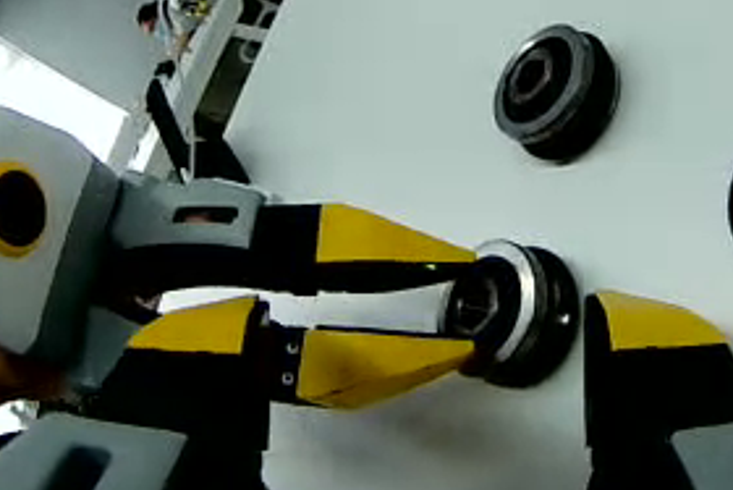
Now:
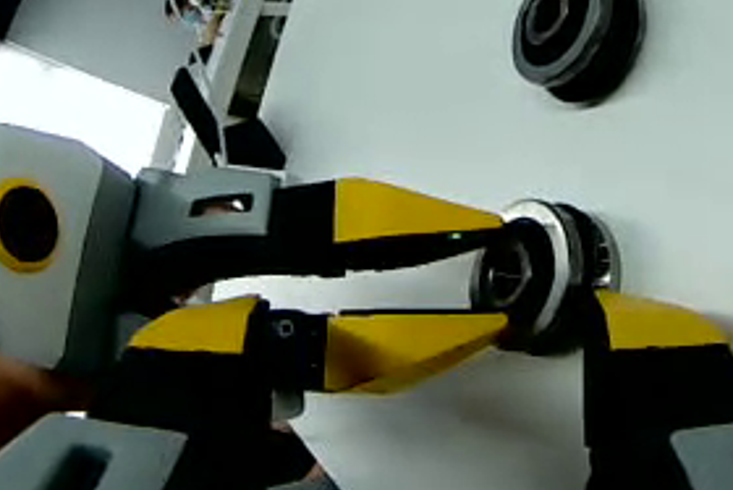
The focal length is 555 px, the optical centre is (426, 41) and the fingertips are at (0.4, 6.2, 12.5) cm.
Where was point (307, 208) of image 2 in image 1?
[291, 227]
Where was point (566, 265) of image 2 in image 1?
[531, 302]
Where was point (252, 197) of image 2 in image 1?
[237, 211]
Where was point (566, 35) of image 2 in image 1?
[546, 98]
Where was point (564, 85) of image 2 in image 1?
[539, 142]
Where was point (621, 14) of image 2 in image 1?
[599, 83]
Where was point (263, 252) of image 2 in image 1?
[242, 264]
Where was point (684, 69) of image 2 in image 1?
[651, 137]
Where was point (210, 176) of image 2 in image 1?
[193, 187]
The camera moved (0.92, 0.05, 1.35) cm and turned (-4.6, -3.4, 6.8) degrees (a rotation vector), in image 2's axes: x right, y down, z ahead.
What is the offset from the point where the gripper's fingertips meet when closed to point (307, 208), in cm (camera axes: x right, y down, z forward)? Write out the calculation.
Match in image 1: (291, 227)
Lens distortion: small
Without the rotation = (291, 227) rotated by (4.6, 3.4, -6.8) degrees = (348, 189)
Parallax in x = 348 - 307 = 41 px
Pixels from centre = 348 - 426 = -78 px
Depth = (focal length × move right - pixels from centre × move ahead) / parallax = (555 × 0.92 - (-78) × 1.35) / 41 = (510.6 - (-105.3)) / 41 = 615.9 / 41 = 15.0 cm
Right of the camera ≈ -3.4 cm
Down from the camera ≈ 4.7 cm
From the fingertips = (right, down, depth) - fingertips = (-3.4, 4.7, 15.0) - (0.4, 6.2, 12.5) = (-3.8, -1.5, 2.5) cm
Between the fingers? no
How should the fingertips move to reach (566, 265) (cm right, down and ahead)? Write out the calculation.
Match in image 1: (531, 302)
Lens distortion: too large to triangulate
Estimated depth ≈ 11.9 cm
Right of the camera ≈ 3.2 cm
Down from the camera ≈ 5.2 cm
From the fingertips = (right, down, depth) - fingertips = (3.2, 5.2, 11.9) - (0.4, 6.2, 12.5) = (2.8, -1.0, -0.6) cm
Between the fingers? maybe
